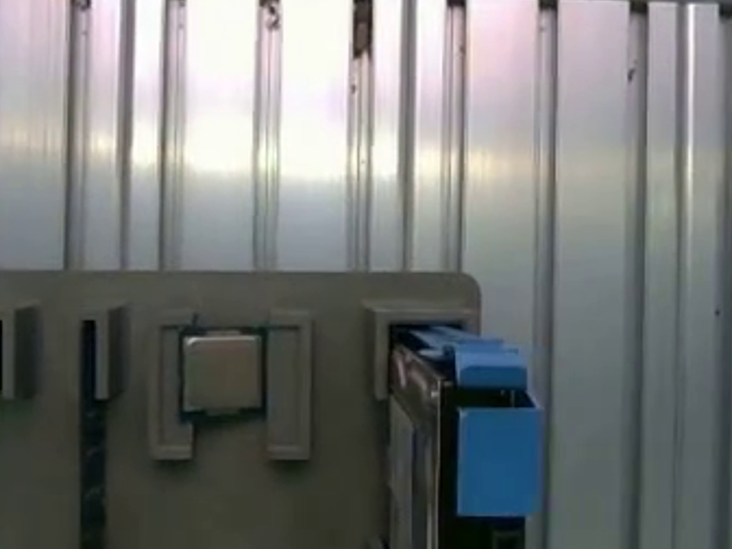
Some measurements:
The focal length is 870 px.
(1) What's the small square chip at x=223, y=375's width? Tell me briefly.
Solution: Something like 30 millimetres.
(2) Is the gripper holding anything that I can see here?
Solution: No gripper or grasp is visible
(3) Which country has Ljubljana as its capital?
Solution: Slovenia
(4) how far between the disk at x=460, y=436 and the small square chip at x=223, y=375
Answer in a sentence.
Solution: I'd say 160 millimetres.
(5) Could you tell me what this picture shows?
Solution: A grey panel with raised holders carries a small square metallic chip and a dark unit with blue parts on its front, all in front of a ribbed metal surface.
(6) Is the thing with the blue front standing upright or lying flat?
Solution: It is standing upright in the picture.
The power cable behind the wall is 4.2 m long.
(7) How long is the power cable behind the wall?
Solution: The power cable is 4.2 m long.
